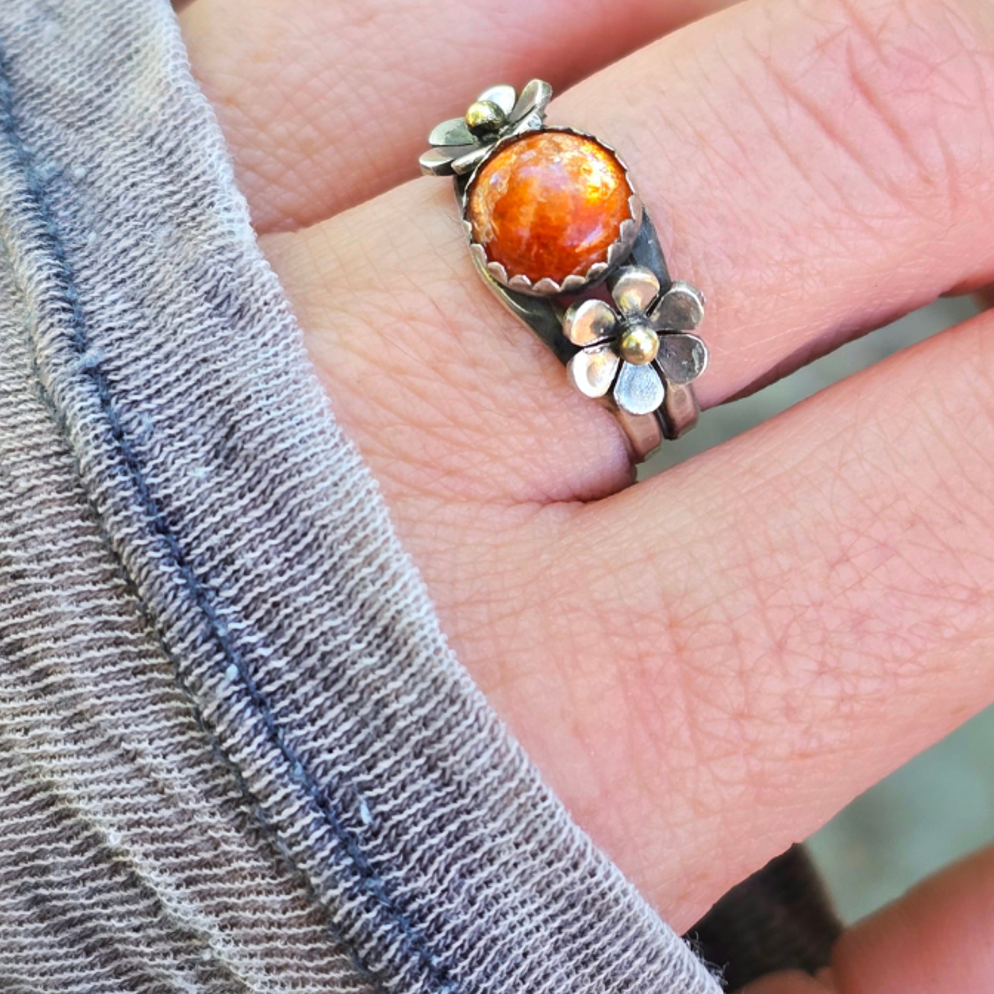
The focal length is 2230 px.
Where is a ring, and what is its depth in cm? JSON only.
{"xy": [576, 258], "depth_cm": 11.5}
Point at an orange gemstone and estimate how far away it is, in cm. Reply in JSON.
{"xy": [548, 203], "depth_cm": 11.4}
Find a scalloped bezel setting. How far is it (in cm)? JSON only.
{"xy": [614, 218], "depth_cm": 11.5}
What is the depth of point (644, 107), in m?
0.121
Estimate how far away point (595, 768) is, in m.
0.112
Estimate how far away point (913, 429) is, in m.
0.119
